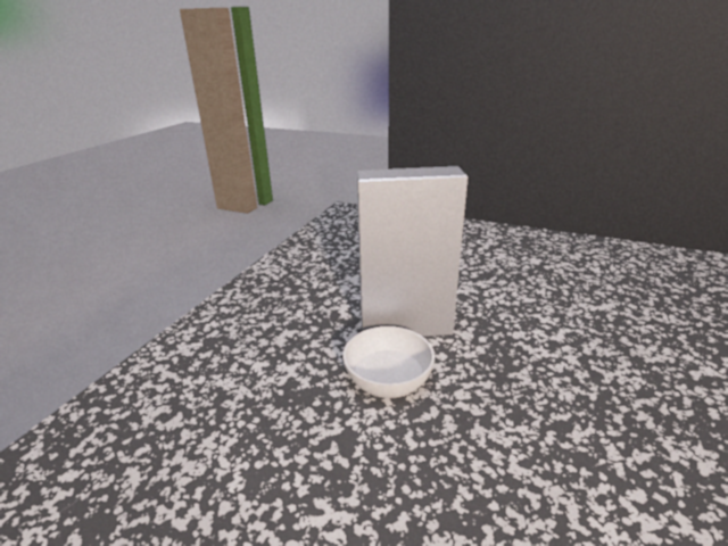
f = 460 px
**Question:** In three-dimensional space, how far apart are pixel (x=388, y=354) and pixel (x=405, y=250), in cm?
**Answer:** 8

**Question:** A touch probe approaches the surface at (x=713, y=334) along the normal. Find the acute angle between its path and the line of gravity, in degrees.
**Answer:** 0

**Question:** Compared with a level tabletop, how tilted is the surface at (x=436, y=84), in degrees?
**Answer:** 90

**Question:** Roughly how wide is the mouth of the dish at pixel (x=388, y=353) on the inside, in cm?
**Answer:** 6

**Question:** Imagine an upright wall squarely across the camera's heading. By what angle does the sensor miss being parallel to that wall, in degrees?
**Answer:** 29

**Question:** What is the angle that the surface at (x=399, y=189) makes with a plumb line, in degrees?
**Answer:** 0

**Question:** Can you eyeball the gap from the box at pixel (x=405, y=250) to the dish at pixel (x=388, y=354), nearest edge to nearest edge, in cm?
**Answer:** 1

